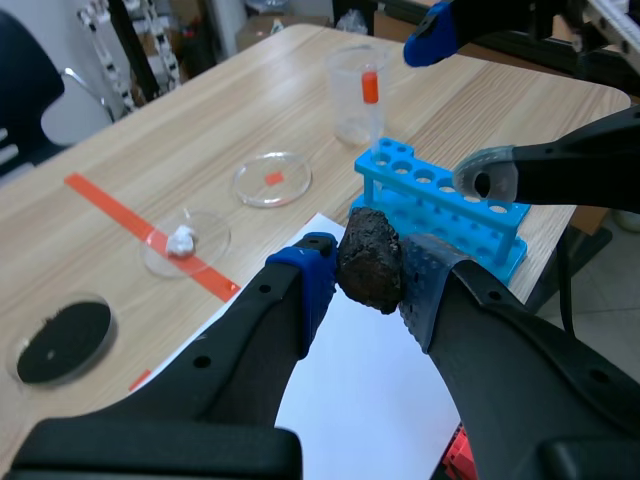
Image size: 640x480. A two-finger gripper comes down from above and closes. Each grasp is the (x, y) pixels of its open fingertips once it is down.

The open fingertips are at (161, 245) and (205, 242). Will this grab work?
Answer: Yes

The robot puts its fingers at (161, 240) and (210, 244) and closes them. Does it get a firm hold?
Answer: Yes

